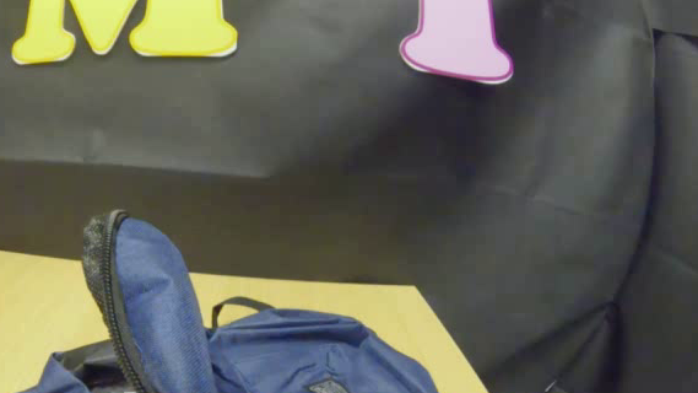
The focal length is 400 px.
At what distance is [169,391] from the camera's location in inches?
3.87

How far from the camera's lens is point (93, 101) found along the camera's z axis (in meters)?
0.470

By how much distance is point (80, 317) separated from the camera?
0.387 m

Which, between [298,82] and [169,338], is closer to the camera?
[169,338]

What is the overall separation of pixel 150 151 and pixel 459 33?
0.461m

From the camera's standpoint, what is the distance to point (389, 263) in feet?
2.023

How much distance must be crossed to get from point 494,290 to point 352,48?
1.486 ft

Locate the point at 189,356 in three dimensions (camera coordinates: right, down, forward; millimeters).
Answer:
(-47, 56, 108)

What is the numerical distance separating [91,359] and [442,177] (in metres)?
0.499

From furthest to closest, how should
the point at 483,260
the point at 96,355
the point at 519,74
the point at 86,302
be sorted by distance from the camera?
the point at 483,260 → the point at 519,74 → the point at 86,302 → the point at 96,355

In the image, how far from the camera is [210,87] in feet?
1.615

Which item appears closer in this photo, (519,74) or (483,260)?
(519,74)

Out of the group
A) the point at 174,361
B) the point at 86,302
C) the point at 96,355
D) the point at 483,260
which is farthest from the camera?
the point at 483,260

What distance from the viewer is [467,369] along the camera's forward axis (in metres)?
0.471

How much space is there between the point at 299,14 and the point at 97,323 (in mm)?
515

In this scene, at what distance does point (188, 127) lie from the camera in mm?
497

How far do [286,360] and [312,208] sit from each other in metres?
0.265

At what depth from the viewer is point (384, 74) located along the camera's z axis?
0.512 metres

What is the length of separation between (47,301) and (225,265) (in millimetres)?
268

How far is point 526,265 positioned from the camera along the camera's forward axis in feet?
1.987

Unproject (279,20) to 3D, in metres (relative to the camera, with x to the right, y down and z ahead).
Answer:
(-0.071, -0.265, 0.486)

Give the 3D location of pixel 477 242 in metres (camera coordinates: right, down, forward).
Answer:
(0.203, 0.070, 0.602)

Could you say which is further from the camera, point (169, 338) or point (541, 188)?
point (541, 188)
